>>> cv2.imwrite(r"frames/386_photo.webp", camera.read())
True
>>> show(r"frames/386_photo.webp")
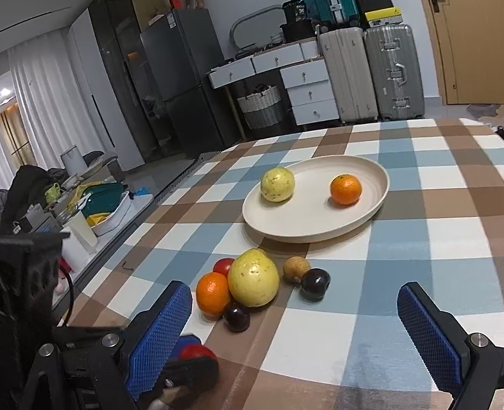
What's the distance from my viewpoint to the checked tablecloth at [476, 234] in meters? Around 0.2 meters.
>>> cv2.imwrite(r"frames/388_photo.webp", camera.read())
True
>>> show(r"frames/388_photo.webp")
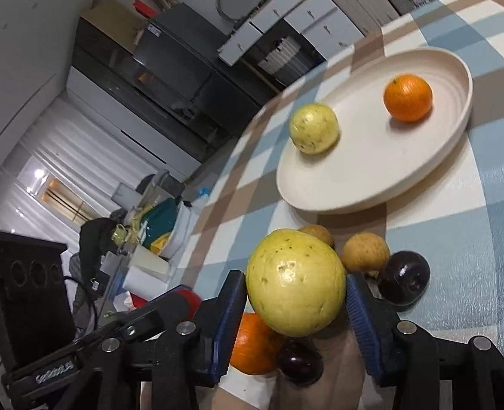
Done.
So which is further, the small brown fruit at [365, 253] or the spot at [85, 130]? It's the spot at [85, 130].
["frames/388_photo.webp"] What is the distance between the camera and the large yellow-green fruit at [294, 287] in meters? 0.1 meters from the camera.
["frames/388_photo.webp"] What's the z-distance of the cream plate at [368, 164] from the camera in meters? Close to 0.2 meters.
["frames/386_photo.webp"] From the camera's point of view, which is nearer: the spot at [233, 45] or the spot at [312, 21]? I'd say the spot at [312, 21].
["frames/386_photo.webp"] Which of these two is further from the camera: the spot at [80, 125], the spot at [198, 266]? That's the spot at [80, 125].
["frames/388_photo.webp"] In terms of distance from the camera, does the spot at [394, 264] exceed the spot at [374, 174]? No
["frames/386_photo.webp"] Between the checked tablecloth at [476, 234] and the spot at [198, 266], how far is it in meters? My estimate is 0.3 meters.
